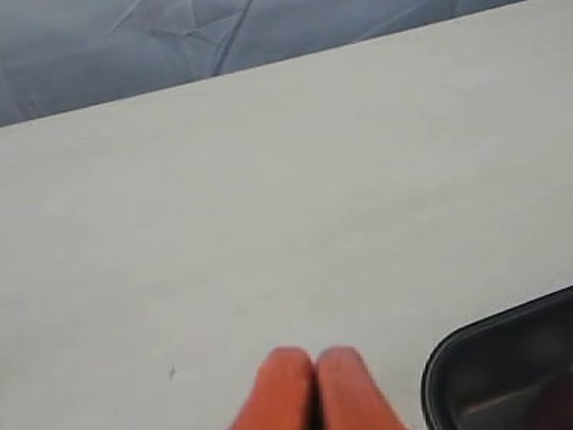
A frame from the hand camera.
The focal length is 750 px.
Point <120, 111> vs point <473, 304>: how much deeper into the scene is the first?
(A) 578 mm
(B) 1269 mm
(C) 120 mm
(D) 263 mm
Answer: C
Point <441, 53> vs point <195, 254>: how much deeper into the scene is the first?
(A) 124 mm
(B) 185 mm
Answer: A
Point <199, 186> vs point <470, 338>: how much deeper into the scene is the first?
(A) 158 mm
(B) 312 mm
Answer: A
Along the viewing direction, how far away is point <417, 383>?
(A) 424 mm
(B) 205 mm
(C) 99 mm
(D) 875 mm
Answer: A
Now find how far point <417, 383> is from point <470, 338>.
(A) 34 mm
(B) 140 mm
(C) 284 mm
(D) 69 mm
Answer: D
